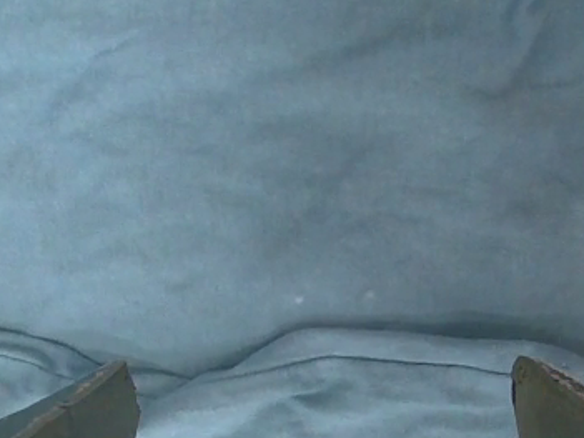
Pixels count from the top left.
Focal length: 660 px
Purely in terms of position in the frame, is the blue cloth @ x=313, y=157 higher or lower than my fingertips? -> Higher
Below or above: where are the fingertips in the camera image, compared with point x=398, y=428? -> Above
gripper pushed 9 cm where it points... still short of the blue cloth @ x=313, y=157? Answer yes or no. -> No
